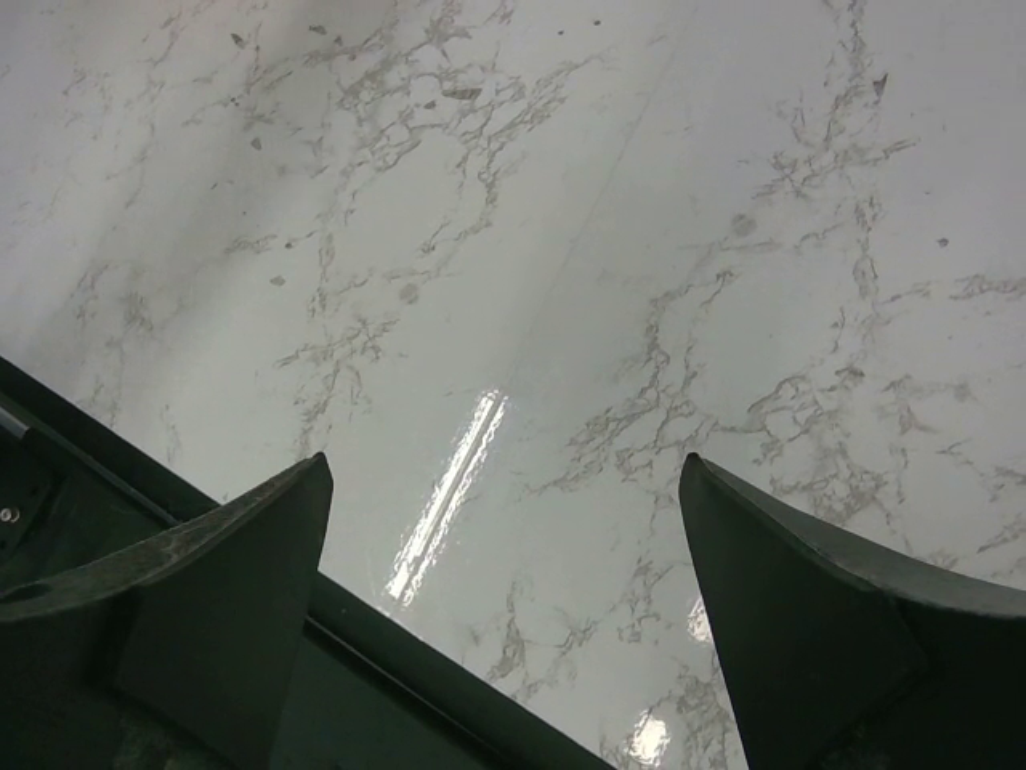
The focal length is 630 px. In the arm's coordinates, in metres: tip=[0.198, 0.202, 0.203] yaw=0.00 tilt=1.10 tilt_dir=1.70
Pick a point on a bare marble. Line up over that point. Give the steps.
Bare marble: pixel (507, 255)
Going straight down, the gripper lands at: (594, 501)
Offset right in the picture ≈ -0.046 m
Offset up in the picture ≈ 0.142 m
Picture right, in the arm's axes = (cos(yaw), sin(yaw)) = (cos(0.00), sin(0.00)) = (1.000, 0.000)
Picture up, in the arm's axes = (-sin(yaw), cos(yaw)) = (0.000, 1.000)
Move = offset right × picture right + offset up × picture up = -0.046 × (1.000, 0.000) + 0.142 × (0.000, 1.000) = (-0.046, 0.142) m
Goal = tip + move = (0.198, 0.202) + (-0.046, 0.142) = (0.152, 0.344) m
Length of the move = √((-0.046)² + 0.142²) = 0.149 m
Already lined up (within 0.02 m)? 0.149 ≥ 0.02, so no
